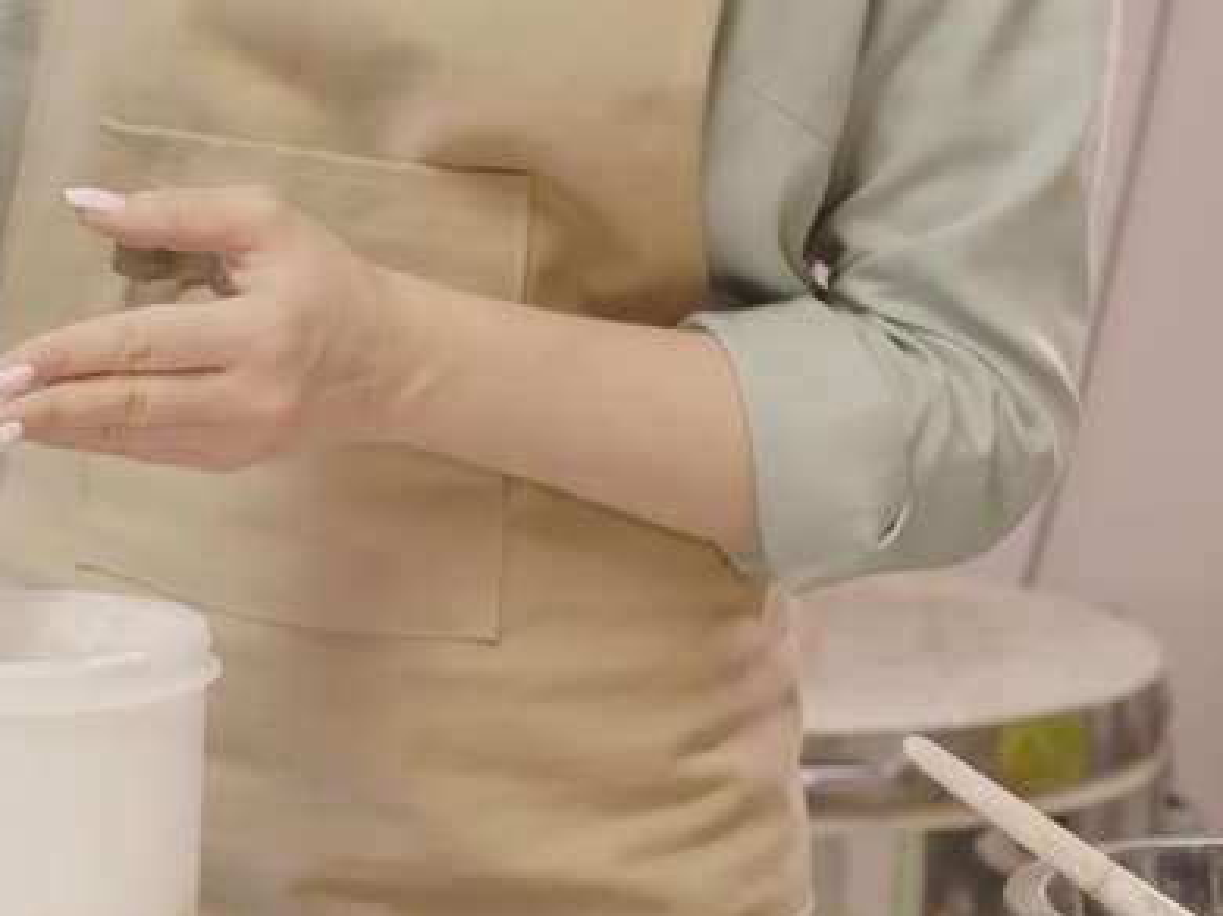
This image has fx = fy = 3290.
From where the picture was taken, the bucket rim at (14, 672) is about 4ft away.
